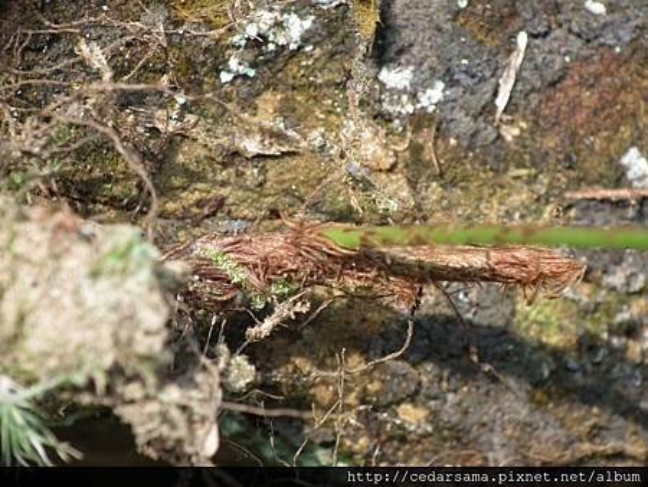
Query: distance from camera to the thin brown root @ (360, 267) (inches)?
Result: About 11.3 inches.
